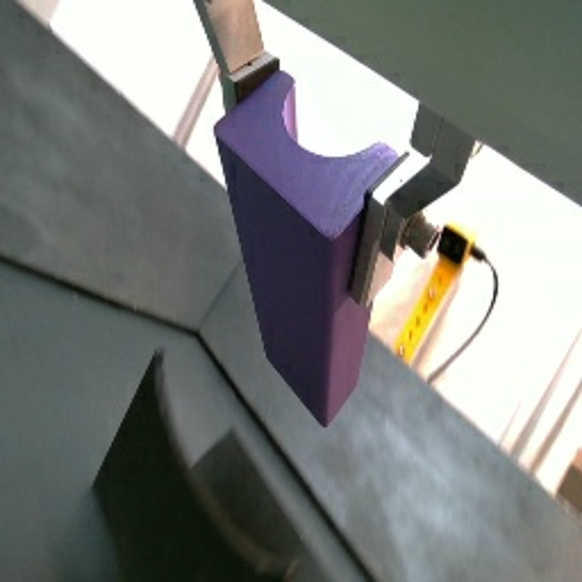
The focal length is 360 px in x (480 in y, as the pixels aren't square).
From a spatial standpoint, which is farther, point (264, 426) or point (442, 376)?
point (442, 376)

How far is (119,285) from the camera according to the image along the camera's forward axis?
1.368ft

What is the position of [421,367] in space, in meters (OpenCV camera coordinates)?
(0.220, 0.088, 0.569)

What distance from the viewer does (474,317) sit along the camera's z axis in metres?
0.550

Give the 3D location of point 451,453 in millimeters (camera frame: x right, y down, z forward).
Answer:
(191, 137, 404)

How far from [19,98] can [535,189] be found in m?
0.679

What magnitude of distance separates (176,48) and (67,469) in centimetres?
102.2

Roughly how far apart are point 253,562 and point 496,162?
2.037ft

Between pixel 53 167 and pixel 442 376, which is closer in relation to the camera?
pixel 53 167

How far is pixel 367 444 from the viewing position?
0.409 m

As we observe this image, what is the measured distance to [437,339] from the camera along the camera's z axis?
56.7 cm

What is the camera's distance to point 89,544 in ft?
0.609

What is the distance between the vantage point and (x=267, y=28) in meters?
0.943

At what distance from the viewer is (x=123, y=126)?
0.452 meters

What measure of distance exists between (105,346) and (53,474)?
14.9cm

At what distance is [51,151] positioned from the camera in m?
0.369

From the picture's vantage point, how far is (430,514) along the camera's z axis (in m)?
0.362

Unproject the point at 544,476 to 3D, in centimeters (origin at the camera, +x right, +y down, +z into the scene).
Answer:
(32.1, 16.9, 43.5)

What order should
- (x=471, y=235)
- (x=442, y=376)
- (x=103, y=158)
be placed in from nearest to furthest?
(x=103, y=158) → (x=471, y=235) → (x=442, y=376)

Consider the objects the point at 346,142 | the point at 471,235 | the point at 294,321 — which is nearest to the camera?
the point at 294,321

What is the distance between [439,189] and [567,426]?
0.478 m

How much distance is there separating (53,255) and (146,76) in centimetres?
77.1

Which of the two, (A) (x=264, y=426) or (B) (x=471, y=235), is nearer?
(A) (x=264, y=426)
